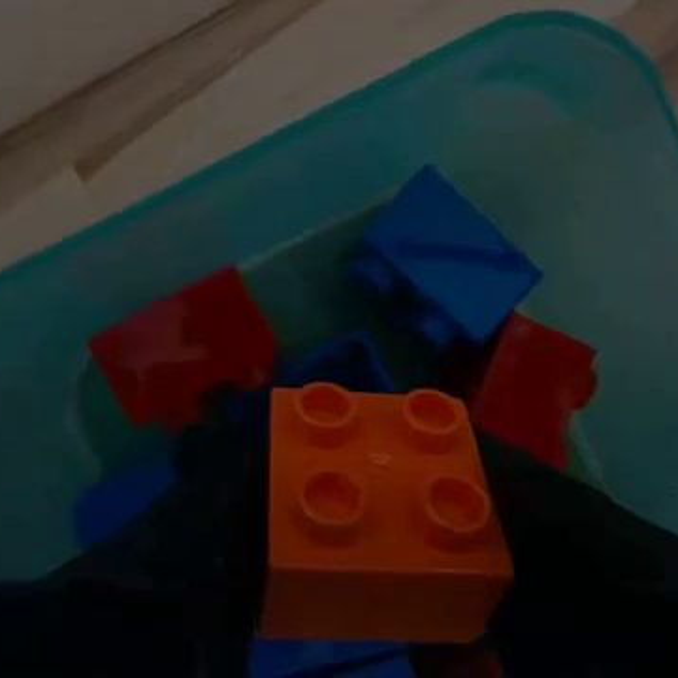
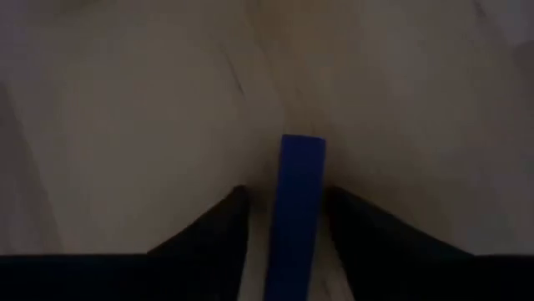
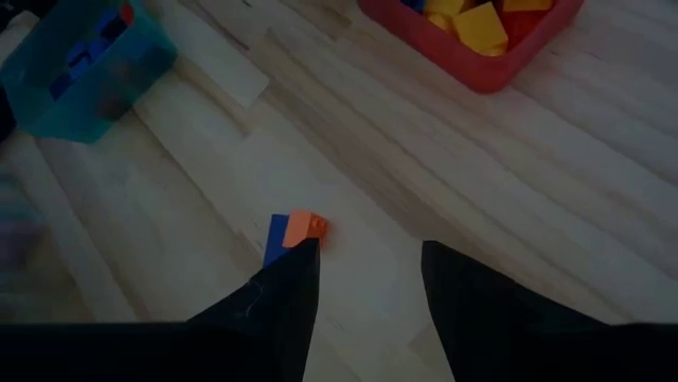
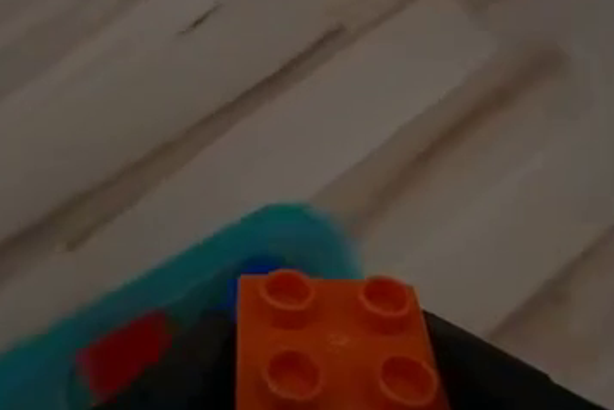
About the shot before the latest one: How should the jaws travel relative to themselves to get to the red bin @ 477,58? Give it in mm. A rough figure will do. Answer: right 82 / up 59 / forward 156
